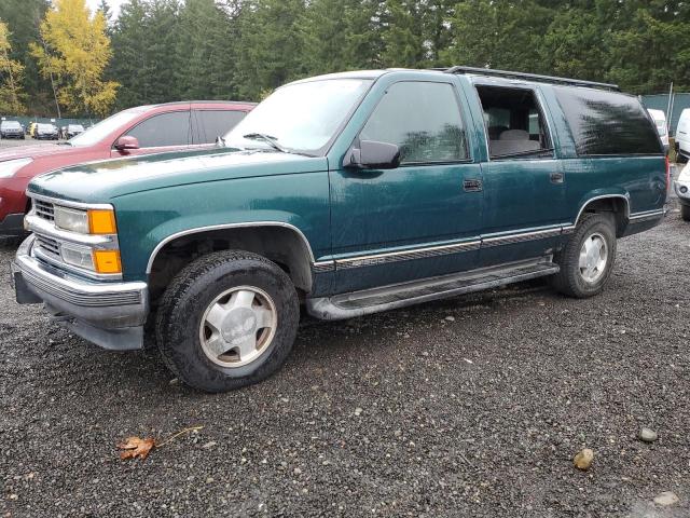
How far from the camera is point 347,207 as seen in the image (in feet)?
10.7

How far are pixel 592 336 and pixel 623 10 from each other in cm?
3041

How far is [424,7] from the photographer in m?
33.5

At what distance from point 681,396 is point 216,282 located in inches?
108

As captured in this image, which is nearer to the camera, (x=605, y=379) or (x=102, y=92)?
(x=605, y=379)

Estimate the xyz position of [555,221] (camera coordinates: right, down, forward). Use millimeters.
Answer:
(1757, -310, 4426)

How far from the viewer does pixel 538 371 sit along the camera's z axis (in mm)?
3373

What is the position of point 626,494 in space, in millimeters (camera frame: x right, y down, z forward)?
(1205, 1007, 2270)

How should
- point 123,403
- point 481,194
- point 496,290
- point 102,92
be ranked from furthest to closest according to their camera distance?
point 102,92
point 496,290
point 481,194
point 123,403

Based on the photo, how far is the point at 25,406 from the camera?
292 centimetres

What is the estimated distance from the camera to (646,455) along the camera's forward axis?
8.30 feet

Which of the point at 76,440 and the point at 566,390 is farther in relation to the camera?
the point at 566,390

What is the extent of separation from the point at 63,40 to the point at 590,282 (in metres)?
56.9

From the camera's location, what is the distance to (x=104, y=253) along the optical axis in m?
2.64

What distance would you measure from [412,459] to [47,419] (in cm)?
191

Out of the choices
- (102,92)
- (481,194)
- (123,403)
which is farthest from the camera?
(102,92)

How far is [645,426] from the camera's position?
2768 millimetres

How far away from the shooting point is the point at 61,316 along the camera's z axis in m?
3.14

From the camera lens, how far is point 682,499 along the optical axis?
7.36ft

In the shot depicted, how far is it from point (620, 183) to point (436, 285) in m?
2.25

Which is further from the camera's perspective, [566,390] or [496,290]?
[496,290]

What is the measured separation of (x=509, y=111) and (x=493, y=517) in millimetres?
3615

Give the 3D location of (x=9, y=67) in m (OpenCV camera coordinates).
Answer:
(-34.03, -19.39, 53.78)
